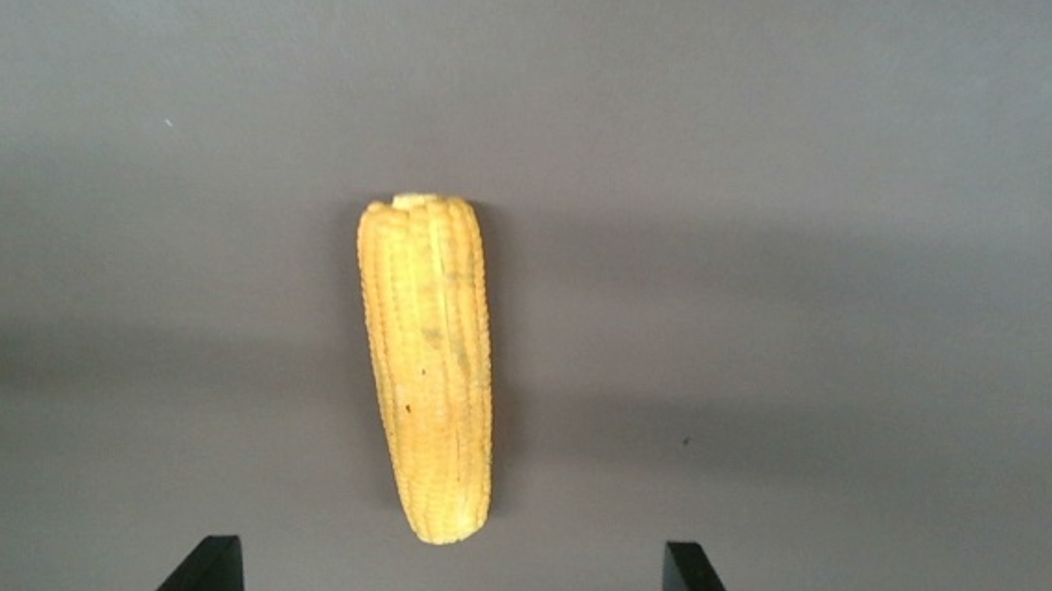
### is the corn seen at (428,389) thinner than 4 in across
Yes.

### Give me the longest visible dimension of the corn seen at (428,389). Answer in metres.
0.156 m.

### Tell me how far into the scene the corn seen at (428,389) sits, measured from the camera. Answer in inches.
11.6 in.

